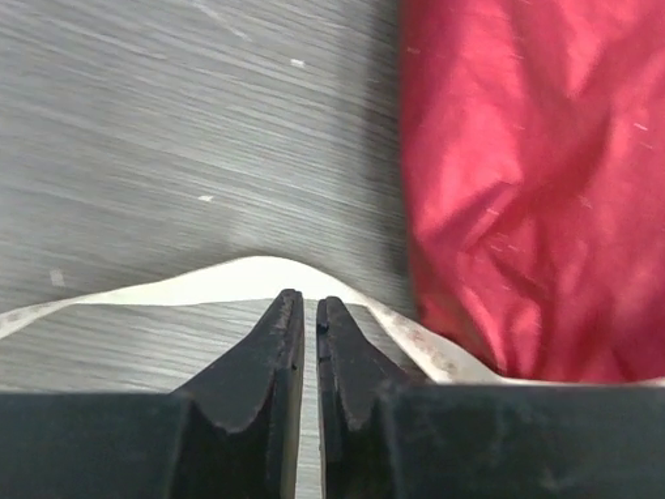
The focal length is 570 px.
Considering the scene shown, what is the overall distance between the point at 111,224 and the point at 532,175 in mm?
174

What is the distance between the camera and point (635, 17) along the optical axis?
0.235 meters

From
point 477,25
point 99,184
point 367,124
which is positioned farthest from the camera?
point 367,124

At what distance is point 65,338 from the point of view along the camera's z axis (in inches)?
9.17

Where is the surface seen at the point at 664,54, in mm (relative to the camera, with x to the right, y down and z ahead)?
(145, -85, 246)

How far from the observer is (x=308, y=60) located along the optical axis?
0.252 m

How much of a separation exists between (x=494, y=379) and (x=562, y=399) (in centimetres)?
21.5

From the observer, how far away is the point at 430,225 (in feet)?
0.747

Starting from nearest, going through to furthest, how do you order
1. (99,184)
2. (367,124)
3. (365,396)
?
(365,396), (99,184), (367,124)

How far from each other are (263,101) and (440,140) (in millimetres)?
82

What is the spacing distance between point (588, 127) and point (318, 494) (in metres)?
0.212

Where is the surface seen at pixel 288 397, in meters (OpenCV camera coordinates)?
(-0.007, 0.025, 0.094)

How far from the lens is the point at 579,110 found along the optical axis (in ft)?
0.777

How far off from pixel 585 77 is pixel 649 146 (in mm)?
54

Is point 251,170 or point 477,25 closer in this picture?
point 477,25

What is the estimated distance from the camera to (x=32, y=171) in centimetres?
22.1

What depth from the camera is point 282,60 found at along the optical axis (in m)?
0.248

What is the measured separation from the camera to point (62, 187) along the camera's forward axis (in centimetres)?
22.5

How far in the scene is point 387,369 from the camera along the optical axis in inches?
3.63

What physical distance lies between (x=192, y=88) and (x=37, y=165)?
0.231 feet

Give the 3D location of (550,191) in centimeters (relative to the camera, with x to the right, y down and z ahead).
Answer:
(9.3, -2.5, 24.3)

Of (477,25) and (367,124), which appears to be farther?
(367,124)

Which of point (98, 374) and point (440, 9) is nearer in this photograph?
point (440, 9)
